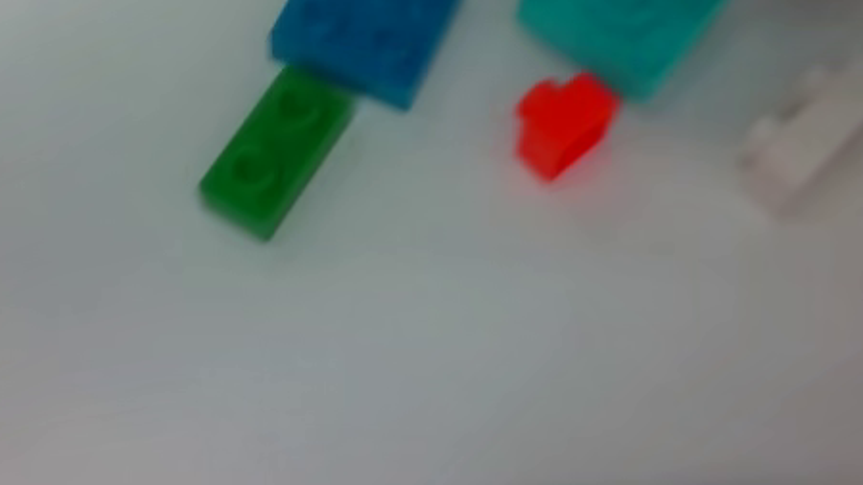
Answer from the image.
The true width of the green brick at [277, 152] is 17 mm.
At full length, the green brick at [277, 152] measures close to 34 mm.
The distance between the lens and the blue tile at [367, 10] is 240 mm.
